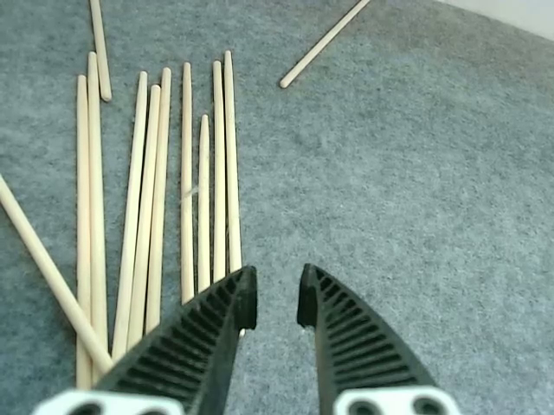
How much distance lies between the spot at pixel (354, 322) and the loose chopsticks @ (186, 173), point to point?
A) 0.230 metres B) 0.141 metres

B

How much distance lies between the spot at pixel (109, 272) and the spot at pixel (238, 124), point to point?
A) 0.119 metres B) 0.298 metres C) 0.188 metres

A

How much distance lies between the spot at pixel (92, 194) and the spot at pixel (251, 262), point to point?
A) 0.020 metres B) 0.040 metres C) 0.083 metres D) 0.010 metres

C

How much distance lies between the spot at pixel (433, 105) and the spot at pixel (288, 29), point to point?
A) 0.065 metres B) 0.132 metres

B

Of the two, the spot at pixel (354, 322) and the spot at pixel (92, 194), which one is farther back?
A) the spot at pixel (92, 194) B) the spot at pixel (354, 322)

A

